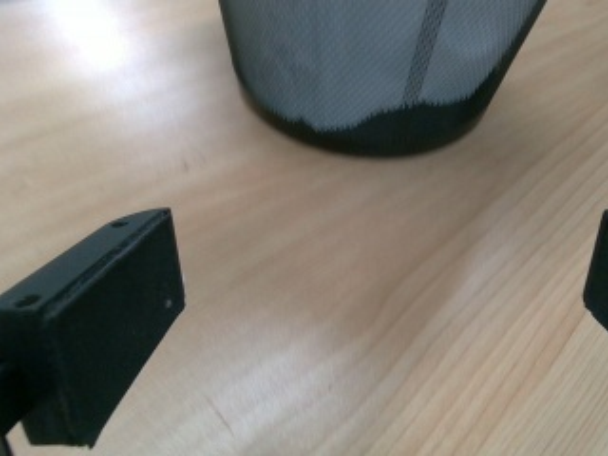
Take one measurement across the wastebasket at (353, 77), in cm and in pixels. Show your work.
Physical size: about 16.4 cm
Edge pixels: (238, 77), (502, 77)
Size in pixels = 502 - 238 = 264 px
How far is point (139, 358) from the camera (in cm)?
7.9
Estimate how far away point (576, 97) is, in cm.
32.5
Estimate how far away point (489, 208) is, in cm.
24.6
